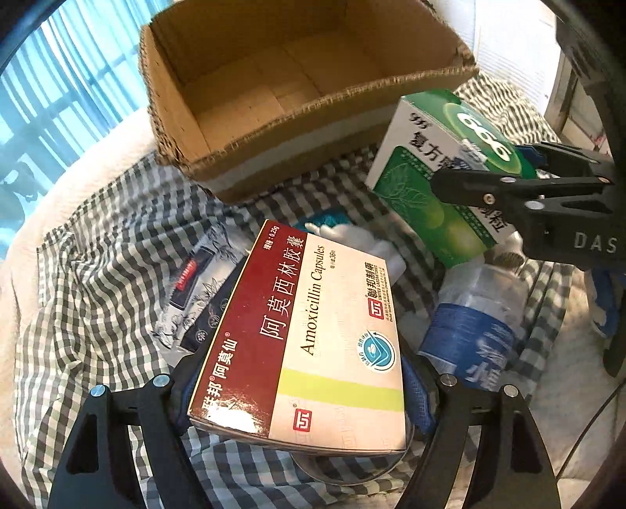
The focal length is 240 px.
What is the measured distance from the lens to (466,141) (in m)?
0.087

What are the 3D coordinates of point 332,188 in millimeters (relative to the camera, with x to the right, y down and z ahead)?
(30, -84, 242)

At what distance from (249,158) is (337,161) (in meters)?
0.126

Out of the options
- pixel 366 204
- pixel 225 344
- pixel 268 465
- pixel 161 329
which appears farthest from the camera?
pixel 366 204

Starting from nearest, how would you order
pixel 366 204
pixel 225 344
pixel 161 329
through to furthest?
pixel 225 344 < pixel 161 329 < pixel 366 204

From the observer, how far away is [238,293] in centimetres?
8.5

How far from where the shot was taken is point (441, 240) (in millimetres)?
141

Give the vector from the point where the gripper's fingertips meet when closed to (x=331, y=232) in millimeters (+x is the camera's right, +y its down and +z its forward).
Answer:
(20, -60, 39)

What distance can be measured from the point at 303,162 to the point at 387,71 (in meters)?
0.203

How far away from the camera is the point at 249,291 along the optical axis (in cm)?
8.7

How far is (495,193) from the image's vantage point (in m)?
0.080

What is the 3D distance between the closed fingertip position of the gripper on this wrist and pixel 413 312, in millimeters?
101

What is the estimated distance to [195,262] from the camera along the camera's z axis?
16.8 centimetres

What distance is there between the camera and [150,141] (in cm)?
26.0

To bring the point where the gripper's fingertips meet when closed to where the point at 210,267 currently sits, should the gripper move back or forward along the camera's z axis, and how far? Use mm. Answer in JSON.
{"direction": "forward", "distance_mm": 38}

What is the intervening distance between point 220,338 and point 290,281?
1.47 inches

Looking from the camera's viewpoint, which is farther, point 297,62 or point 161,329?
point 297,62

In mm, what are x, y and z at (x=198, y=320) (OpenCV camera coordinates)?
(-76, 38, 160)

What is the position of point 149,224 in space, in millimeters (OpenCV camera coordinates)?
(-172, -49, 226)

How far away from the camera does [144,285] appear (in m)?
0.222

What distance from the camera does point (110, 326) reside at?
0.201m

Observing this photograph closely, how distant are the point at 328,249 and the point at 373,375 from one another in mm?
64

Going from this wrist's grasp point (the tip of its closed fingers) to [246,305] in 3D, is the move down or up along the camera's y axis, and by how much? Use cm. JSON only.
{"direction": "up", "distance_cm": 2.2}

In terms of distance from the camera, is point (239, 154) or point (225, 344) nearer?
point (225, 344)

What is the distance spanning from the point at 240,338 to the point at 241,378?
0.045 ft

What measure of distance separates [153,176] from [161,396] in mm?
289

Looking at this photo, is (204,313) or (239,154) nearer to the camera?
(239,154)
